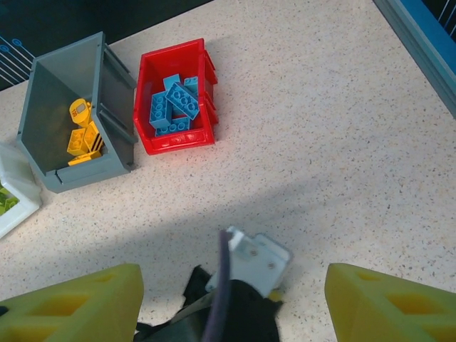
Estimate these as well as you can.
How much more must the gripper move forward for its fingers to be level with the blue brick located at (179, 95) in centimeters? A rough figure will do. Say it as you would aloud. -> Forty-one centimetres
Q: lateral offset of the blue brick located at (179, 95) from the end effector's fingertips. Measure in centimeters. A rough figure will do. Say it as you would aloud. -> Left: nine centimetres
